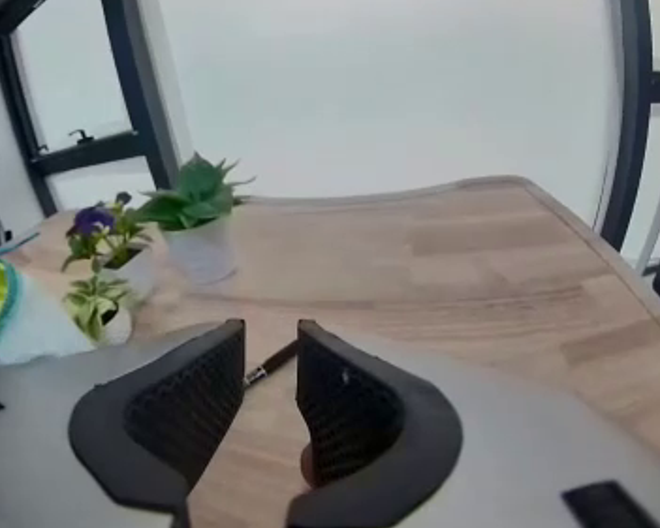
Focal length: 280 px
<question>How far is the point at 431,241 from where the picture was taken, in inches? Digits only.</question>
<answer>16.2</answer>
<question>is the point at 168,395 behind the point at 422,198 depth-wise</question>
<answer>no</answer>
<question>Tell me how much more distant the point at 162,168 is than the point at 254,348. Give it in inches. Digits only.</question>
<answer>21.9</answer>
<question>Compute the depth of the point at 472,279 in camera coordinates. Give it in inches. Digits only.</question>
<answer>13.3</answer>
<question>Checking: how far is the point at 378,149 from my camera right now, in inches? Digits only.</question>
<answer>34.4</answer>
